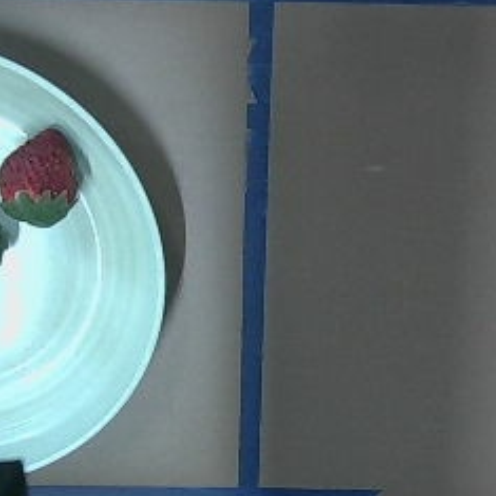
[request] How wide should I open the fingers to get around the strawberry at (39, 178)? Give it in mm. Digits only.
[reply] 34
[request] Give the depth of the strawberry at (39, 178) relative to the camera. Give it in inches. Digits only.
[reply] 15.0
